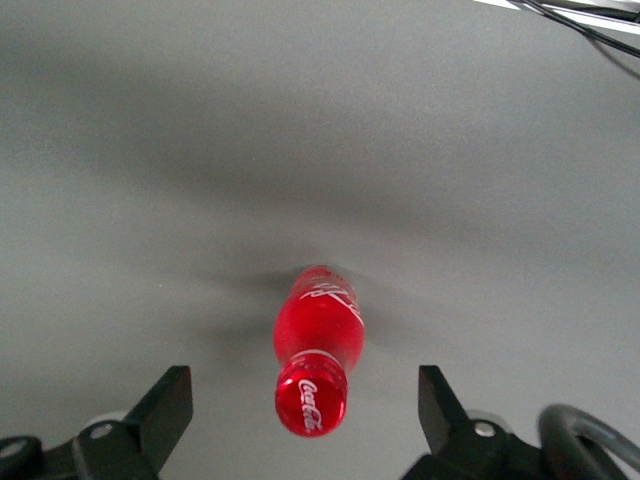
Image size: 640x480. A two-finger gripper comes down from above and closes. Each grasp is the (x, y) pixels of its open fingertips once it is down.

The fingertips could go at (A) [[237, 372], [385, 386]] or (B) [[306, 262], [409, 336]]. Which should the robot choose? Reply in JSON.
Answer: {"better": "A", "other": "misses"}

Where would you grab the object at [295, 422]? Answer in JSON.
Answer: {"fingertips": [[255, 363], [369, 373]]}

